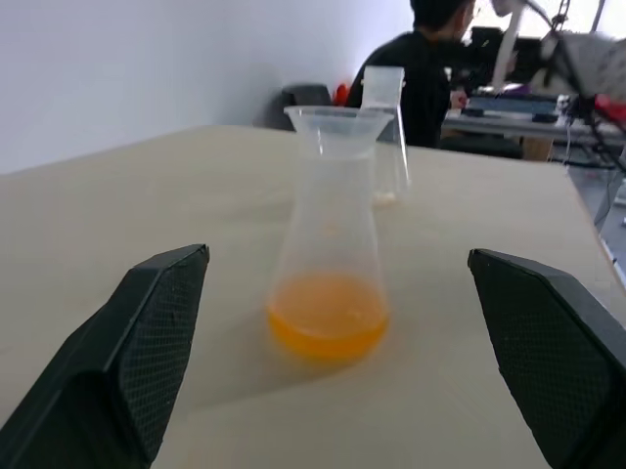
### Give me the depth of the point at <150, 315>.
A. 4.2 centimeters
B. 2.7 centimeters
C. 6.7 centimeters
C

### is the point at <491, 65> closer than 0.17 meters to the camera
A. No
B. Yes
A

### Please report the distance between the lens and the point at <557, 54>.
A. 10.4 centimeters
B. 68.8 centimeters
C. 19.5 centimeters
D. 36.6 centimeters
D

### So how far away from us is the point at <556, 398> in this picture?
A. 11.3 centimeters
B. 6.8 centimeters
B

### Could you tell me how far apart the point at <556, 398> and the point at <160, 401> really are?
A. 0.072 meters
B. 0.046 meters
A

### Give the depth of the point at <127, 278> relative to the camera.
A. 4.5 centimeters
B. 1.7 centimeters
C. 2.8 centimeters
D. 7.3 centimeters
D

